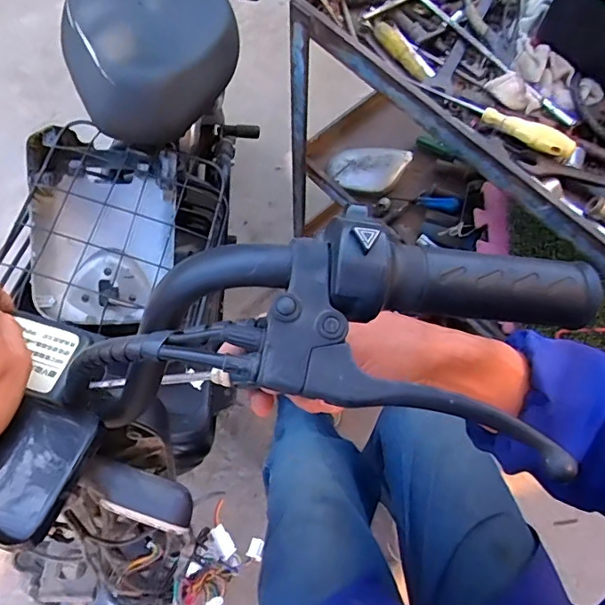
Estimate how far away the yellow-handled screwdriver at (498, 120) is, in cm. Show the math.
Opposite edges: (413, 84), (583, 153)
True size across the view ≈ 21.9 cm
Size in the image = √((583 − 413)² + (153 − 84)²) = 183 px
Focal length ≈ 500 px
Depth = focal length × true size / size in the image = 500 × 21.9 / 183 = 59.8 cm
